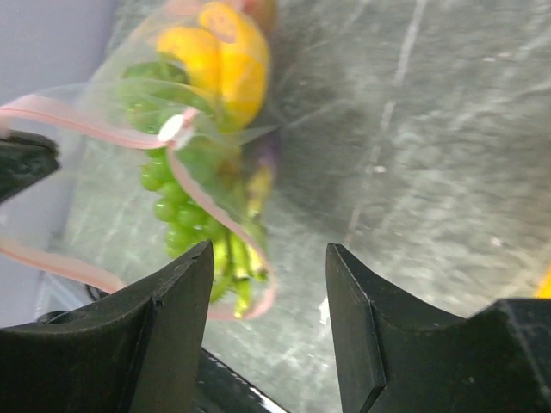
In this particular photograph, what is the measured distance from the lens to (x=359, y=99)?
1.158 ft

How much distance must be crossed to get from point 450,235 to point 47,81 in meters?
0.614

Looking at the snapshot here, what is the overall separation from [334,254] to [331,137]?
25.8 cm

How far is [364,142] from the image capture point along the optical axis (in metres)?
0.347

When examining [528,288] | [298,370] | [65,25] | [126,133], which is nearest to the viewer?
[126,133]

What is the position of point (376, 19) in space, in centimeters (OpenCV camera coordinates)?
(9.6, -17.7, 34.9)

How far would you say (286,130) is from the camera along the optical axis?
1.308 feet

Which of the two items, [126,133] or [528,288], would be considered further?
[528,288]

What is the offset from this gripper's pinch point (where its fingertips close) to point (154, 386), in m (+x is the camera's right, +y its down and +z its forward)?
(-0.025, 0.022, -0.066)

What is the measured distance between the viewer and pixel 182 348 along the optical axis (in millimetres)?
105

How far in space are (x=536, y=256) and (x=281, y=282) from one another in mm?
225

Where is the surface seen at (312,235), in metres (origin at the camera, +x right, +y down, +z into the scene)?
(0.038, 0.029, 0.372)

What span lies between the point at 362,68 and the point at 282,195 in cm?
14.8

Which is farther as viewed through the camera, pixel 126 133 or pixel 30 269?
pixel 30 269

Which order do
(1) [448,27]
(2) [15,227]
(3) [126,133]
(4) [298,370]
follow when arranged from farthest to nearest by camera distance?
(2) [15,227] → (4) [298,370] → (1) [448,27] → (3) [126,133]

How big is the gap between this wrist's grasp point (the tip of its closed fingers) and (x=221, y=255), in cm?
12.6

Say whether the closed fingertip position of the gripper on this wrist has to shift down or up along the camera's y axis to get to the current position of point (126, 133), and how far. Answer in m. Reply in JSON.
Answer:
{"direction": "up", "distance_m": 0.054}

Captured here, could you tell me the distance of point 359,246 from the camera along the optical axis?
34.3cm

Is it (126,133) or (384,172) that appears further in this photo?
(384,172)

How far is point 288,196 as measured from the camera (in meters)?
0.392

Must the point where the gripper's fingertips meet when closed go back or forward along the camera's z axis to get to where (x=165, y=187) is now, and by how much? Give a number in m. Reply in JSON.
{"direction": "forward", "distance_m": 0.126}

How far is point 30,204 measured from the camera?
2.070 ft

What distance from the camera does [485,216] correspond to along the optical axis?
0.934 feet

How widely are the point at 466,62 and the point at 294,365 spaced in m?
0.318

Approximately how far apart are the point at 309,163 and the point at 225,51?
0.138 m

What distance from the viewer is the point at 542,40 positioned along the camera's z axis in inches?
10.66

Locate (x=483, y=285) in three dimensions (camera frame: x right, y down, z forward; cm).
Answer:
(16.0, 6.1, 28.2)
